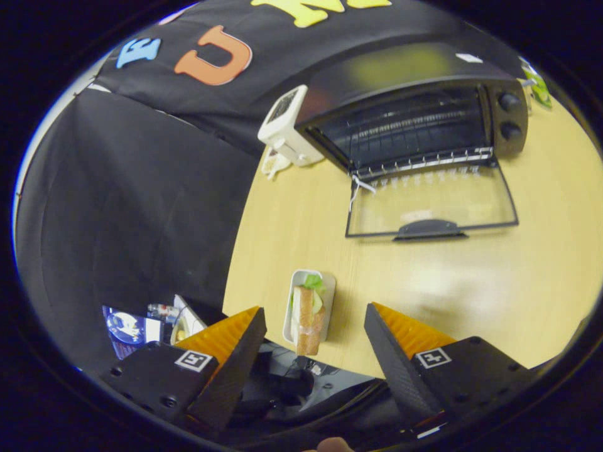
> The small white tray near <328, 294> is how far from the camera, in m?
about 0.316 metres
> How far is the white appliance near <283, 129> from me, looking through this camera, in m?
about 0.376 metres
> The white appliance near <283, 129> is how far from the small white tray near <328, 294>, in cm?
about 37.0 centimetres
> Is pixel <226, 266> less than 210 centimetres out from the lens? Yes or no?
yes
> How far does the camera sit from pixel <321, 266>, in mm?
about 372 millimetres
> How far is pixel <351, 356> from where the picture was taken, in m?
about 0.252 metres
